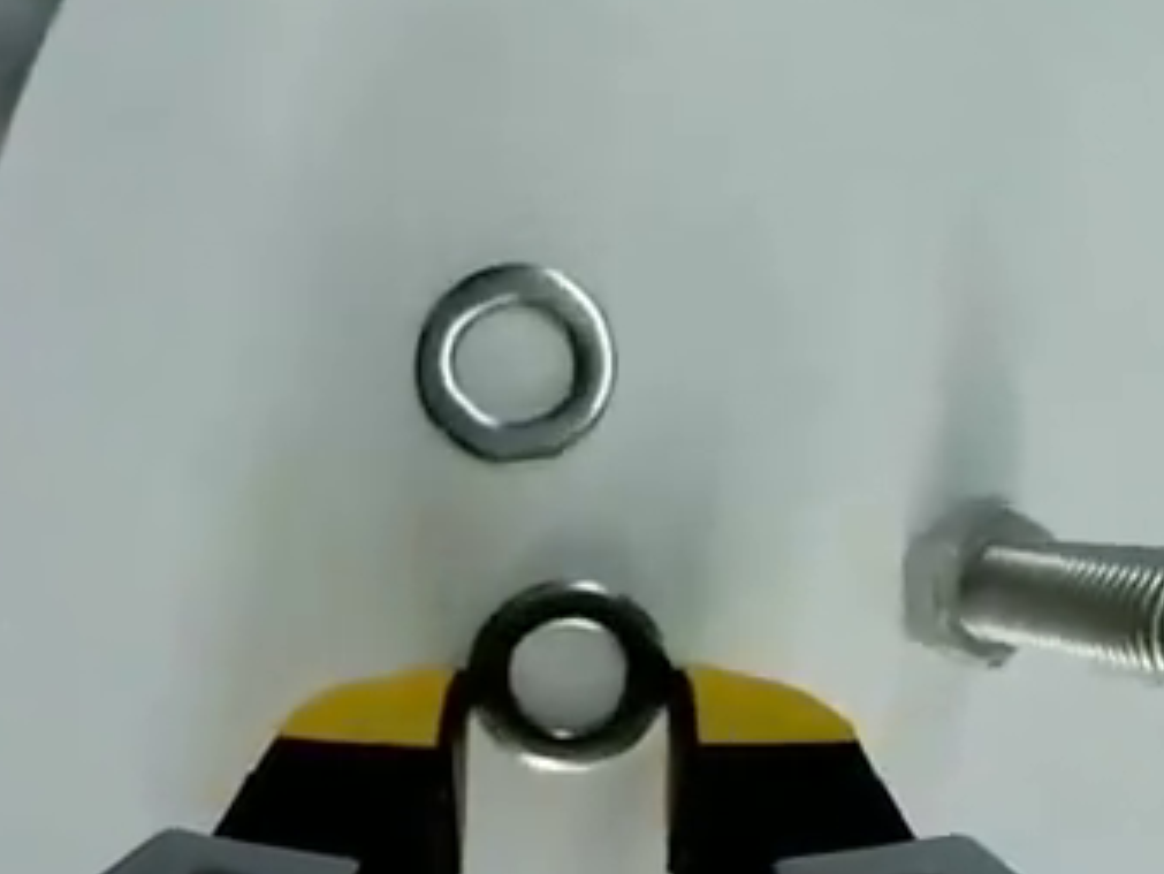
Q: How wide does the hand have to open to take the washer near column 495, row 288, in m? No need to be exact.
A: Around 0.03 m, I'd say.
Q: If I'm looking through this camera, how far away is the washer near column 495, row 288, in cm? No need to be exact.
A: Maybe 13 cm.
